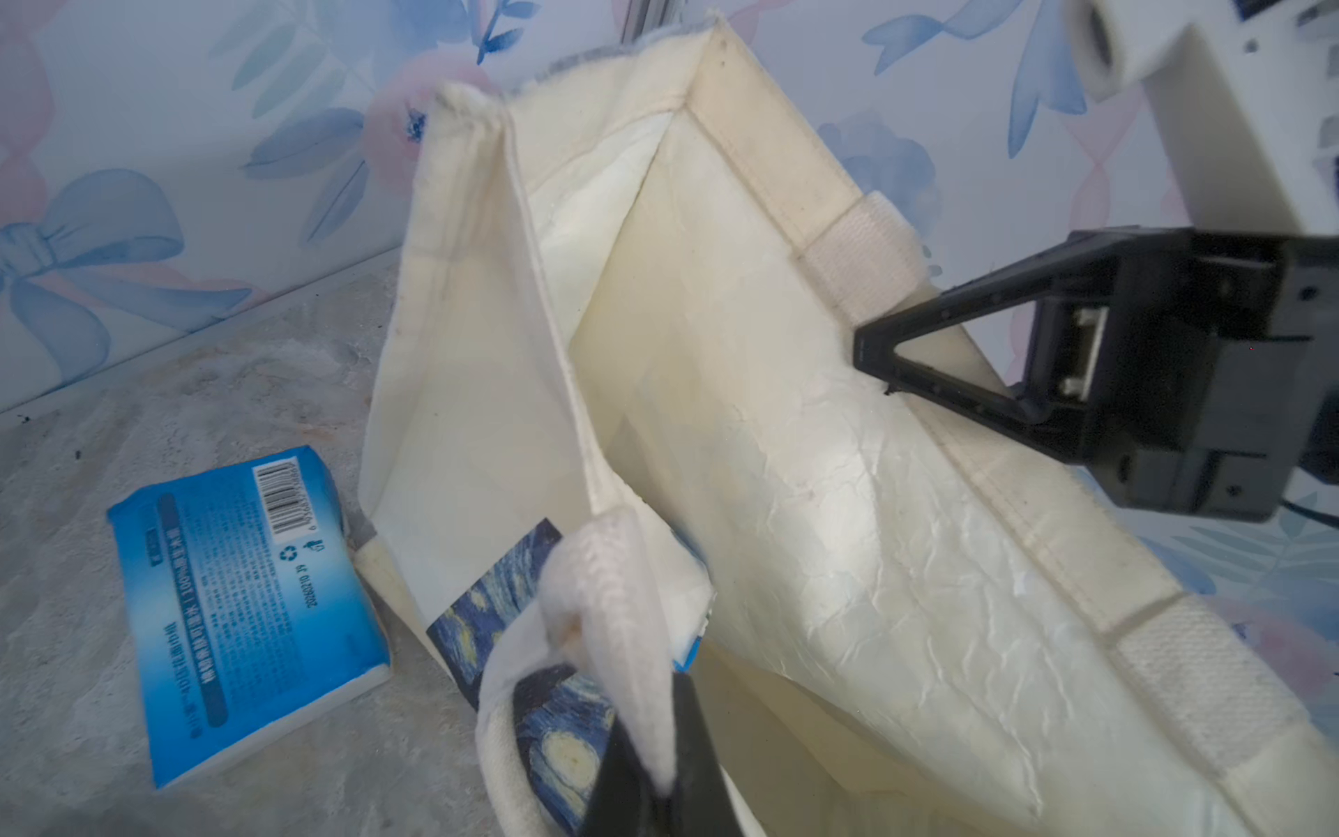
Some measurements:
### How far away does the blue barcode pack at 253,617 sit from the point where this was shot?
approximately 230 millimeters

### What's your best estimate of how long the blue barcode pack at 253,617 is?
approximately 132 millimeters

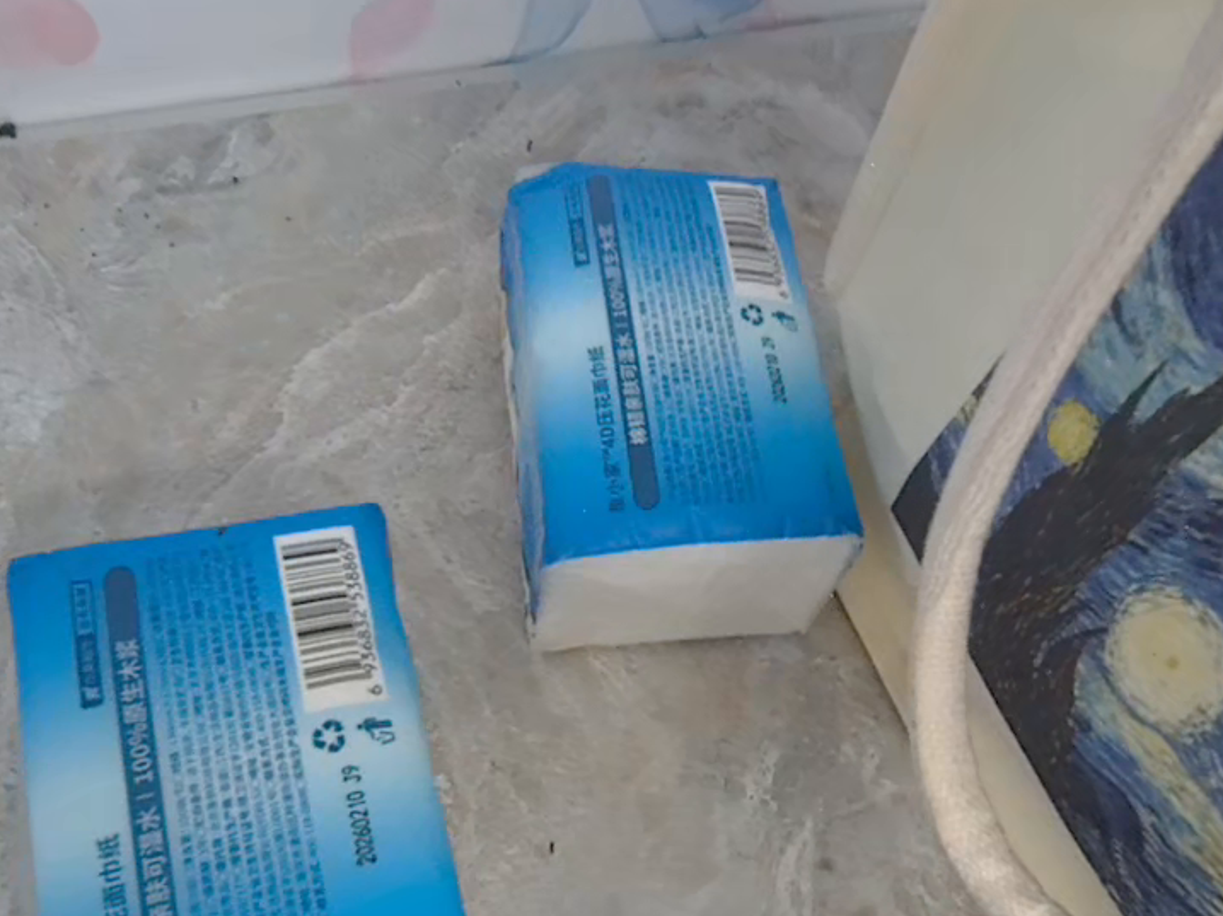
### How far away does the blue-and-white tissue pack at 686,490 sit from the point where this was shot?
approximately 315 millimeters

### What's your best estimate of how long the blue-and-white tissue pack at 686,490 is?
approximately 136 millimeters

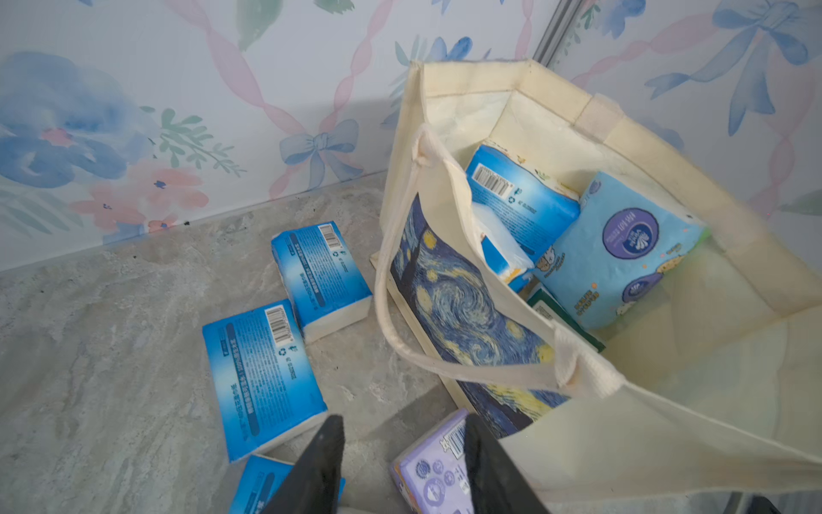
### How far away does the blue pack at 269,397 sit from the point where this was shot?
approximately 280 millimeters

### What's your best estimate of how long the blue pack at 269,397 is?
approximately 130 millimeters

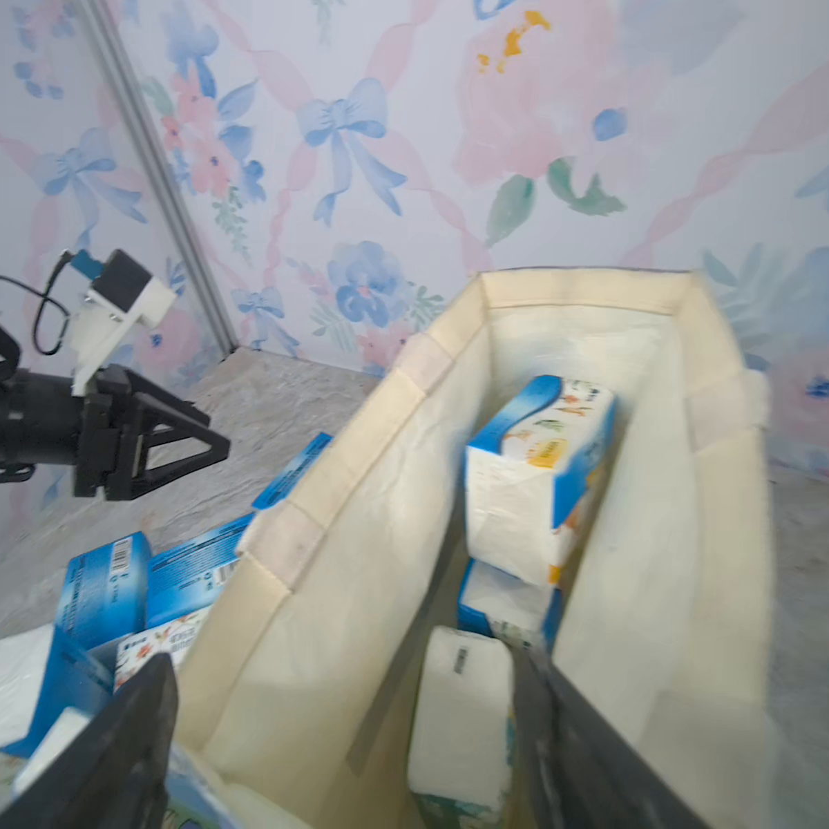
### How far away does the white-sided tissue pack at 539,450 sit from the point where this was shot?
approximately 303 millimeters

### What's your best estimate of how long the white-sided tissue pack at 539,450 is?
approximately 148 millimeters

